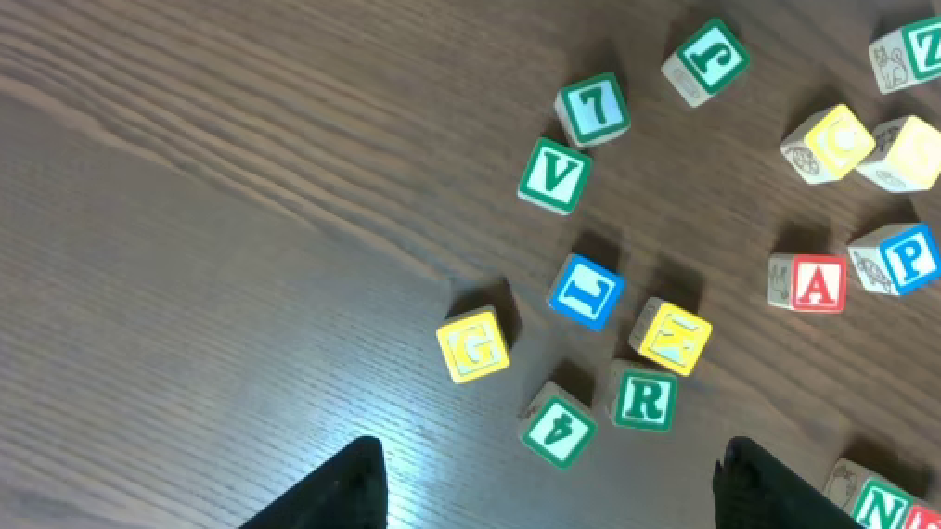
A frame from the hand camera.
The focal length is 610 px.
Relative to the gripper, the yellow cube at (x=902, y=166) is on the right.
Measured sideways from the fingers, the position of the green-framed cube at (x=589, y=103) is 22 mm right.
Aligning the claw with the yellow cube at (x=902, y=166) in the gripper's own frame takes 189 mm right and 23 mm down.
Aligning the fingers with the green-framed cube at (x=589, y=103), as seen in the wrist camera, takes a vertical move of 8 mm up.
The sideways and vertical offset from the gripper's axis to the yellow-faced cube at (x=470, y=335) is 38 mm left and 97 mm down.
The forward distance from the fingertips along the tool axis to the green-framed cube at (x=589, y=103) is 239 mm.
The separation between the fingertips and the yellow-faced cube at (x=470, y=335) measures 213 mm.
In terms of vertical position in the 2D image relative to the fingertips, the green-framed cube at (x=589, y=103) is further up.
